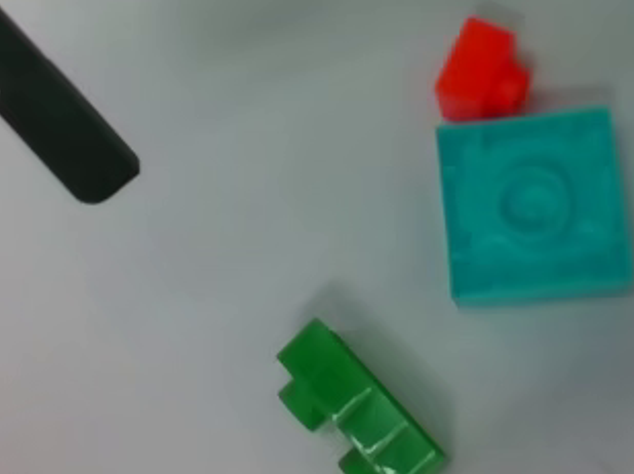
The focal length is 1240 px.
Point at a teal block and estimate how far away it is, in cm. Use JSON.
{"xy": [536, 202], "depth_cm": 21.8}
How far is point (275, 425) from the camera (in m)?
0.216
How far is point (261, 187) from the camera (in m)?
0.231
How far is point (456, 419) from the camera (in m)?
0.214
